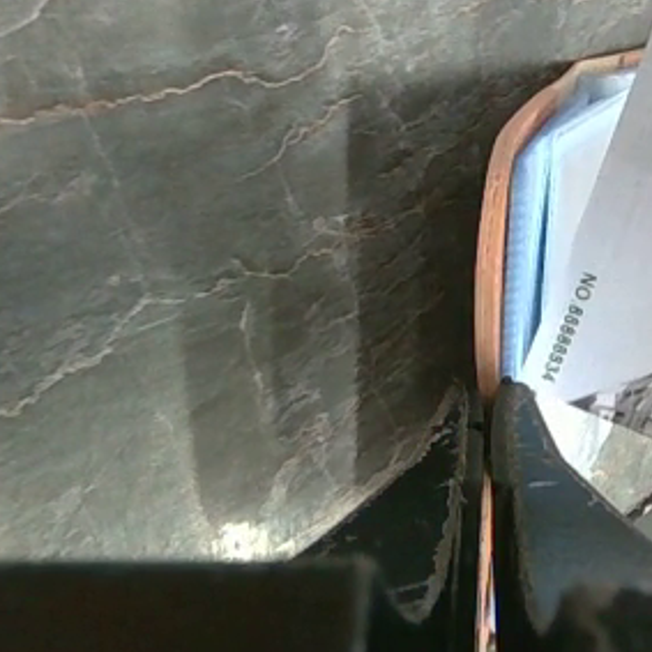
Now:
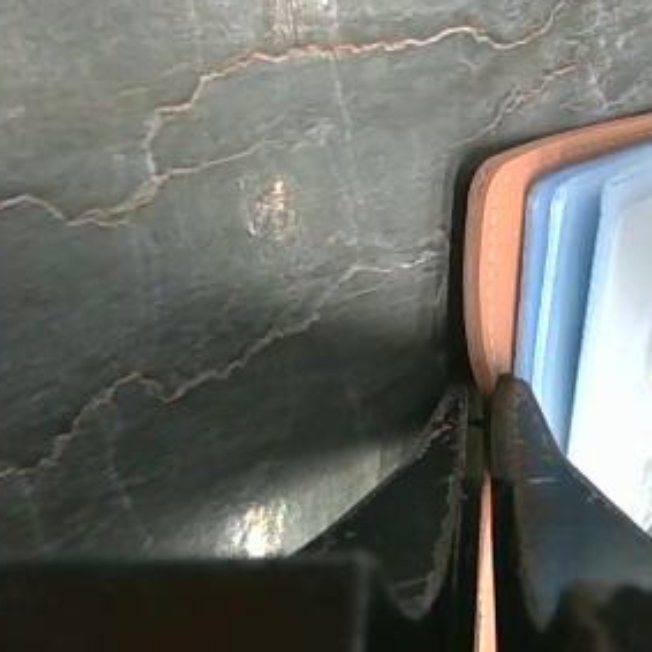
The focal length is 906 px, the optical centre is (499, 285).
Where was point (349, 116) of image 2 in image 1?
[112, 165]
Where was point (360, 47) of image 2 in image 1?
[114, 101]
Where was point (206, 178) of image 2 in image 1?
out of view
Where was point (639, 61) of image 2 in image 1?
[435, 81]
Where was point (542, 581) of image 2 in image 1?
on the gripper
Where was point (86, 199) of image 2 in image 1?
out of view
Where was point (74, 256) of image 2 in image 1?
out of view
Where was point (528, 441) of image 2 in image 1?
on the gripper
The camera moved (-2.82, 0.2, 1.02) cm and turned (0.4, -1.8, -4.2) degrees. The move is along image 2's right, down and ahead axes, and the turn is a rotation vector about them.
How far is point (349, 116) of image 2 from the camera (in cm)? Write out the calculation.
Same point in image 1: (112, 165)
Lens distortion: small
Without the rotation = (112, 165) rotated by (-0.4, 1.8, 4.2) degrees = (155, 146)
Disparity in x = 155 - 349 = -194 px
Pixels from centre = 155 - 499 = -344 px
Depth = (focal length * move right - pixels from centre * move ahead) / disparity = (906 * (-2.82) - (-344) * 1.02) / (-194) = (-2554.92 - (-350.88)) / (-194) = -2204.04 / (-194) = 11.4 cm
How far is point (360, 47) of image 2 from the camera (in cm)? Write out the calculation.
Same point in image 1: (114, 101)
Lens distortion: small
Without the rotation = (114, 101) rotated by (-0.4, 1.8, 4.2) degrees = (162, 84)
Disparity in x = 162 - 360 = -198 px
Pixels from centre = 162 - 499 = -337 px
Depth = (focal length * move right - pixels from centre * move ahead) / disparity = (906 * (-2.82) - (-337) * 1.02) / (-198) = (-2554.92 - (-343.74)) / (-198) = -2211.18 / (-198) = 11.2 cm
